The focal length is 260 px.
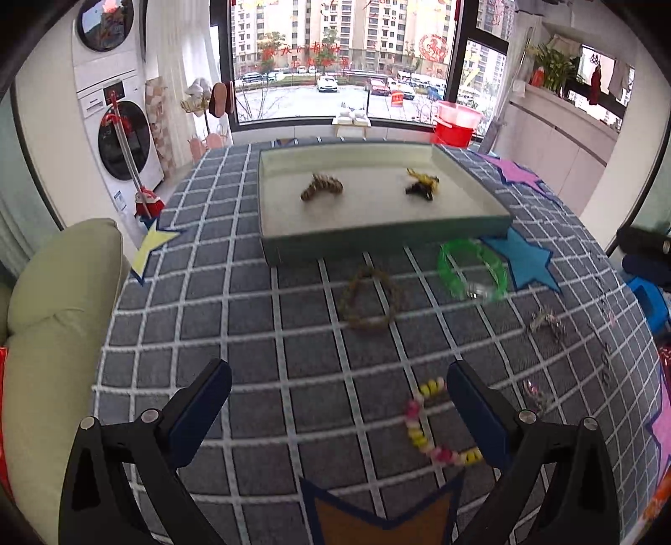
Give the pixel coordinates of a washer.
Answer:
(138, 137)

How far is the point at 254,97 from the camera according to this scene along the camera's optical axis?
4.977 ft

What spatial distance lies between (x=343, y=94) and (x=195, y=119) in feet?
3.656

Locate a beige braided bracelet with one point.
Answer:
(321, 188)

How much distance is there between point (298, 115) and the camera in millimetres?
1690

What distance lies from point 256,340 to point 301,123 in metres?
1.996

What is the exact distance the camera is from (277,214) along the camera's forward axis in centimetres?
26.9

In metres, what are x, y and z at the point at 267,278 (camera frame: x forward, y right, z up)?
(0.218, -0.061, 0.007)

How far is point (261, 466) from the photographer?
0.412 ft

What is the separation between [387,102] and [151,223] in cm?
185.3

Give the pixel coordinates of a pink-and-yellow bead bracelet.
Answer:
(428, 424)

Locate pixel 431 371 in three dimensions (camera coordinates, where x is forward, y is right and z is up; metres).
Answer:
(0.171, 0.067, -0.061)

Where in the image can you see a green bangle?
(472, 271)

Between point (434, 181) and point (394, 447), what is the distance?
31.4cm

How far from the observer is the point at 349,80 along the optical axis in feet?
4.898

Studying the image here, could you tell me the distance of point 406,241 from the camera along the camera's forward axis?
9.51 inches

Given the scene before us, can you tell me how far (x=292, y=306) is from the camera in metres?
0.201

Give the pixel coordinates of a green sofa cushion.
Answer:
[55, 319]

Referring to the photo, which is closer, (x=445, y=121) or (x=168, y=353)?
(x=168, y=353)

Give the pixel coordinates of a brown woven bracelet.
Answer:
(369,302)

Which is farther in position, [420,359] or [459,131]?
[459,131]

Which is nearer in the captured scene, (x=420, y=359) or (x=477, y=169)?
(x=420, y=359)

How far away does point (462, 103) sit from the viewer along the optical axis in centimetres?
157.3
